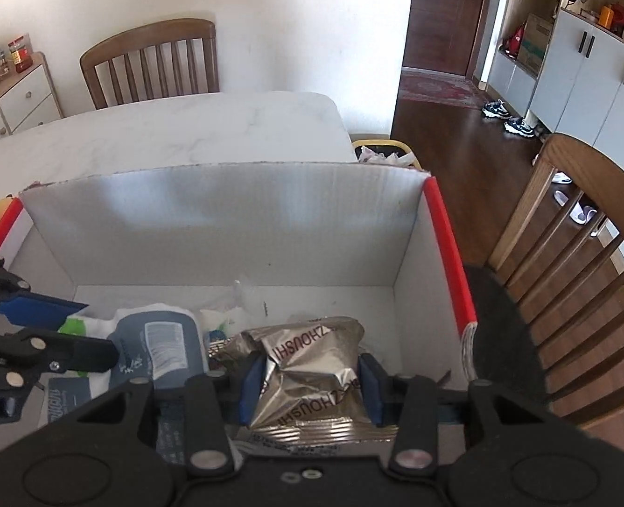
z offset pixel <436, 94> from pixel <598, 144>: 36.5 inches.
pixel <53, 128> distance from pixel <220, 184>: 20.0 inches.
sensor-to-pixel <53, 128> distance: 17.6 inches.
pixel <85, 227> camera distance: 7.8 inches.
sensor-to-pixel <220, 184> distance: 7.1 inches.
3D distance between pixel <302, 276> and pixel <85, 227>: 6.1 inches.
